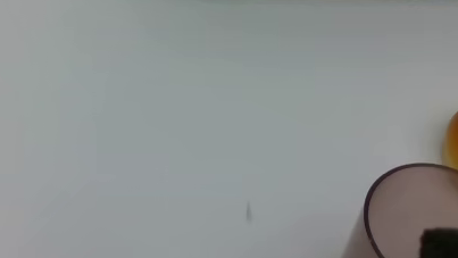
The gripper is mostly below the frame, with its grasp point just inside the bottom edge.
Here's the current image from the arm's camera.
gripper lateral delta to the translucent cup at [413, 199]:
Right 113 mm
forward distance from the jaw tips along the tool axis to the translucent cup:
186 mm
